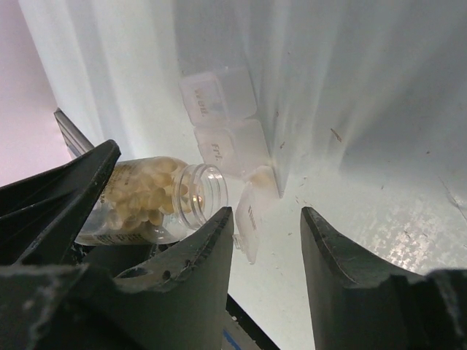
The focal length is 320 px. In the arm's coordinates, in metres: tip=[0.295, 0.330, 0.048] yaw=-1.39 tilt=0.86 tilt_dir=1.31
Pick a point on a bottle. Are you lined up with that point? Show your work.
Bottle: at (163, 195)
Going straight down, the gripper lands at: (310, 186)
Gap right in the image: about -0.050 m
Gap up in the image: about -0.002 m
Image right, in the arm's axes = (cos(yaw), sin(yaw)) = (cos(-1.39), sin(-1.39)) = (0.180, -0.984)
Image up, in the arm's axes = (-sin(yaw), cos(yaw)) = (0.984, 0.180)
Move = gap right * image right + gap up * image up = -0.050 * (0.180, -0.984) + (-0.002) * (0.984, 0.180) = (-0.011, 0.049) m
Goal = tip + move = (0.295, 0.330) + (-0.011, 0.049) = (0.284, 0.379) m
Length of the move = sqrt((-0.011)^2 + 0.049^2) = 0.050 m
Lined up (within 0.02 m)? 0.050 >= 0.02, so no
